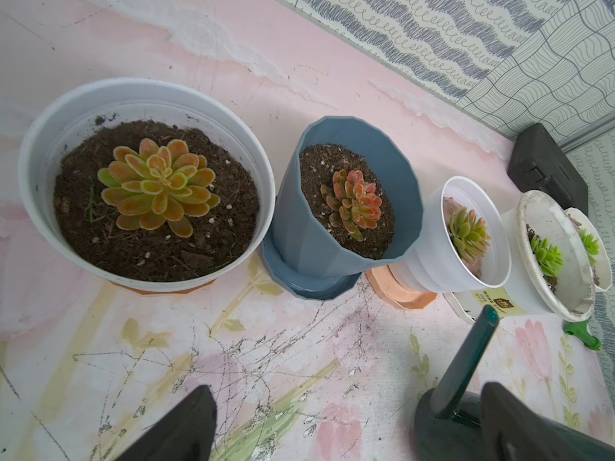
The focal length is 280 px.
Projected onto the approach axis, the distance from the fingertips to the yellow label located at (x=495, y=297) comes to 25 cm.
Compared with the jaws, the blue saucer located at (x=313, y=288) is off to the left.
The yellow label located at (x=495, y=297) lies to the gripper's right.
